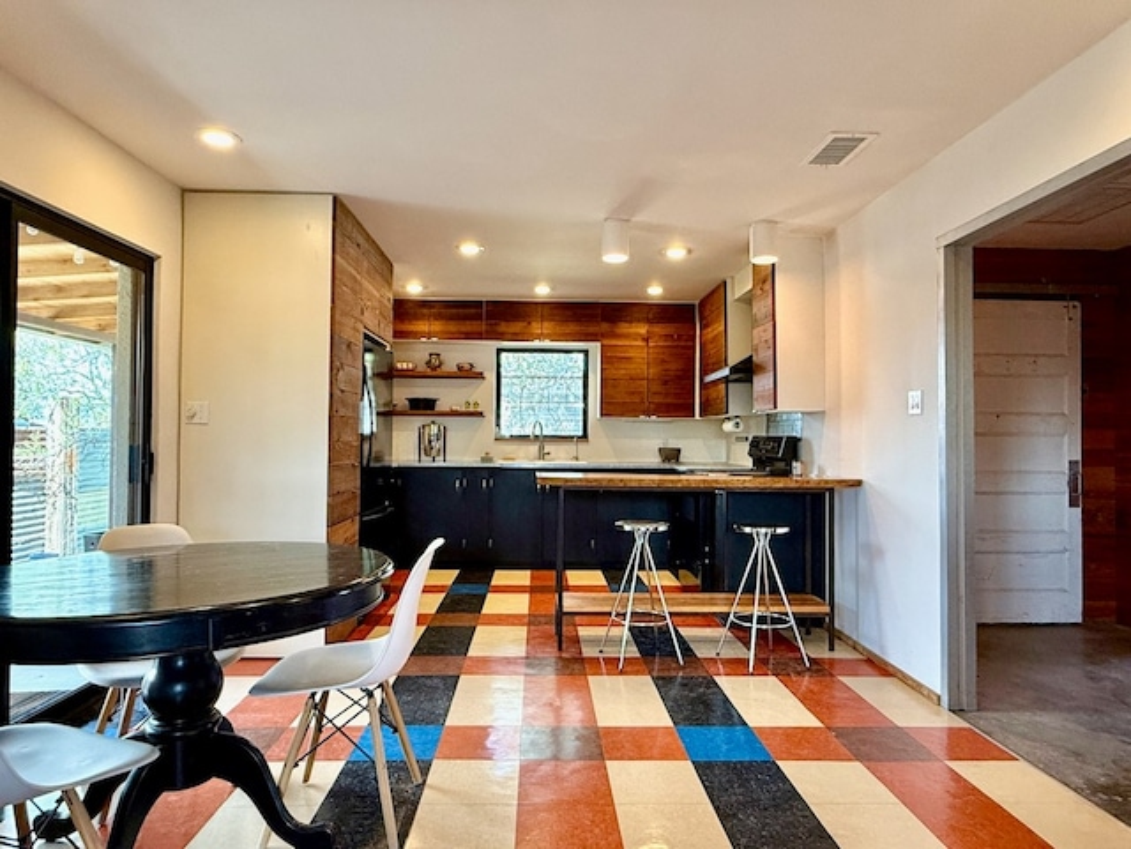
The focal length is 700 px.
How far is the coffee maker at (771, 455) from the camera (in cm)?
469.9
